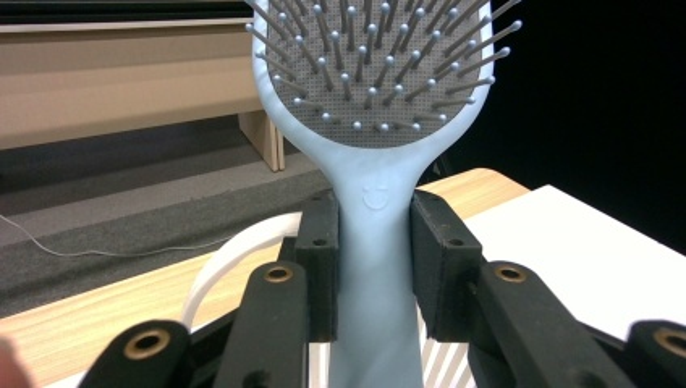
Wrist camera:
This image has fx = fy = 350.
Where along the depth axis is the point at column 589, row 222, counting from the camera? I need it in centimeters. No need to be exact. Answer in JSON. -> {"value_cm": 39}
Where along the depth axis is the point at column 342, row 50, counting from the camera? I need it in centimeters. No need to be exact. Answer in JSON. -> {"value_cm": 9}
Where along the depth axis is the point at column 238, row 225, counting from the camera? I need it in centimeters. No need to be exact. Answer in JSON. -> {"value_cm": 143}
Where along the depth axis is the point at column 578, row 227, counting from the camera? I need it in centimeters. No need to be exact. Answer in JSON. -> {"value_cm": 38}
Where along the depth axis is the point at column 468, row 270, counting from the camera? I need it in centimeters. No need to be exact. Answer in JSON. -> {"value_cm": 8}
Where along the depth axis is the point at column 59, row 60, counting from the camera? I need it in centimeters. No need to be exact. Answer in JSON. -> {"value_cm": 112}
